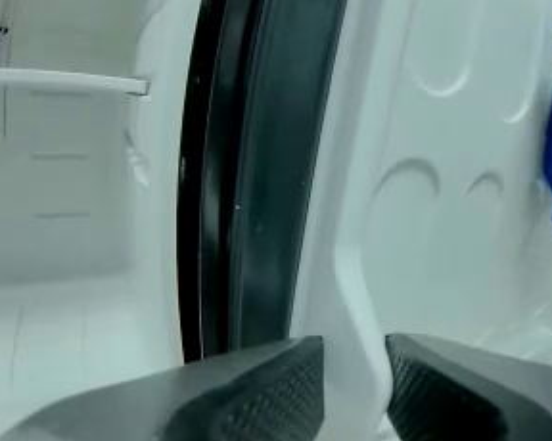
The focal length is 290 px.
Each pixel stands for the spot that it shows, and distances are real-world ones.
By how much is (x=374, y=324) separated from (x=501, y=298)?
0.554 ft

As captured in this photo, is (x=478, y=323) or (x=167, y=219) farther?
(x=478, y=323)

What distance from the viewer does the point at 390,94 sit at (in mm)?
81

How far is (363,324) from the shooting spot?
0.293 feet

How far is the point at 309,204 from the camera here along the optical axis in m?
0.102

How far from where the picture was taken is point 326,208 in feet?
0.329

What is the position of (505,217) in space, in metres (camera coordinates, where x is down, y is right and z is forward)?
(0.001, 0.145, 0.148)

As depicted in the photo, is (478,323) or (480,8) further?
(478,323)

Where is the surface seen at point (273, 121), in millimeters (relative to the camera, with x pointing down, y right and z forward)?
(-30, -2, 86)

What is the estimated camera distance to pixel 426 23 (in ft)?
0.299

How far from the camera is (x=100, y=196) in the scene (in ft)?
0.991

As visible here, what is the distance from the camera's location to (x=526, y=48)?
104mm

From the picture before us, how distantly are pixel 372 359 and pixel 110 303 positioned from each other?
28.6 cm

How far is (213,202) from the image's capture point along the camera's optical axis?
9.9 centimetres

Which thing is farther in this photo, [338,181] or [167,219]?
[167,219]

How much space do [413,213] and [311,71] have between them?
0.083 metres

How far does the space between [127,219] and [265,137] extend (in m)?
0.282
